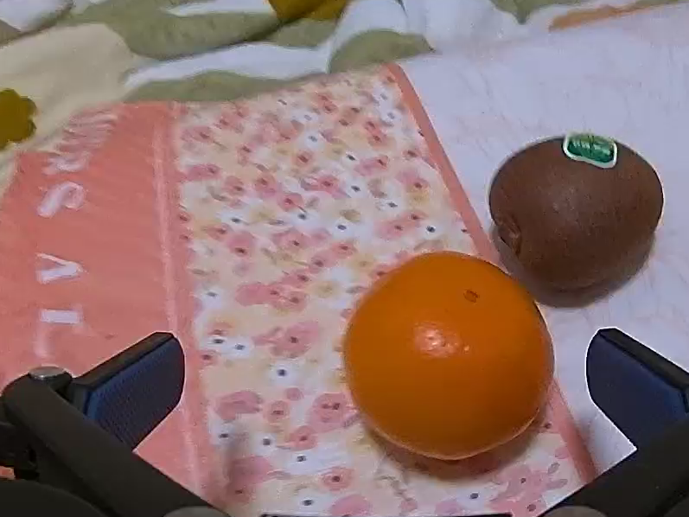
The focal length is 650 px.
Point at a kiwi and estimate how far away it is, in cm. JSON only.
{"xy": [571, 203], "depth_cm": 19.5}
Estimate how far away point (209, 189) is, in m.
0.26
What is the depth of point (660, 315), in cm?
20.6
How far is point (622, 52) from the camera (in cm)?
30.1
